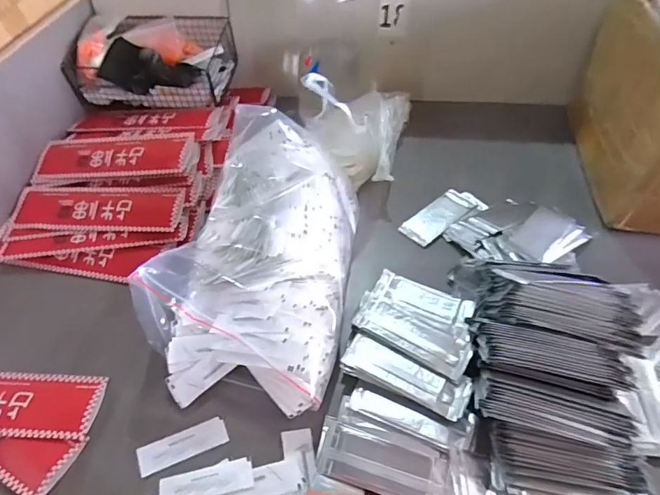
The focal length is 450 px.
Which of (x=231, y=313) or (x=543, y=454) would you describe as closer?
(x=543, y=454)

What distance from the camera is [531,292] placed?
46.3 cm

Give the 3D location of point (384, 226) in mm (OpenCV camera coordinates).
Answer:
(75, -30, 653)

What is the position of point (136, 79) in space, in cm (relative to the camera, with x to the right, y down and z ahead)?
(-32.6, -28.2, 72.7)

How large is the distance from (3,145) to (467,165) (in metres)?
0.730

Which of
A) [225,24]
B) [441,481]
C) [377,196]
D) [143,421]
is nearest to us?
[441,481]

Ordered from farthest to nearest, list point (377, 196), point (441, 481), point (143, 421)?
point (377, 196), point (143, 421), point (441, 481)

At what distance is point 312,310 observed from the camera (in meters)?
0.478

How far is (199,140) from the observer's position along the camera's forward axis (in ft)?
2.182

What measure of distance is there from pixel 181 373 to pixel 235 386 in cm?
6.5

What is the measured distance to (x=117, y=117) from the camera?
0.752 meters

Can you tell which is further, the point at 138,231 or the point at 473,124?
the point at 473,124

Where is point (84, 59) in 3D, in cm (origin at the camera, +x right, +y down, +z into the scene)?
(-41.4, -31.8, 72.2)

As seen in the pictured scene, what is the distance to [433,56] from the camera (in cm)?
83.7

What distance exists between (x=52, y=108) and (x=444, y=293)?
0.693 metres

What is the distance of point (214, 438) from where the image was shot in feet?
1.492

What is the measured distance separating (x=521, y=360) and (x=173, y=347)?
36.6 cm

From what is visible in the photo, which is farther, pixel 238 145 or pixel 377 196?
pixel 377 196

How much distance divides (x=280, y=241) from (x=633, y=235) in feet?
1.610

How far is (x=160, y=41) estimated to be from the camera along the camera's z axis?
75.8 cm

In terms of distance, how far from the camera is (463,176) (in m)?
0.741

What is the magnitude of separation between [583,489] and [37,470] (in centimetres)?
51.9

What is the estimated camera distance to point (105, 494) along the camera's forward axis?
1.370 ft
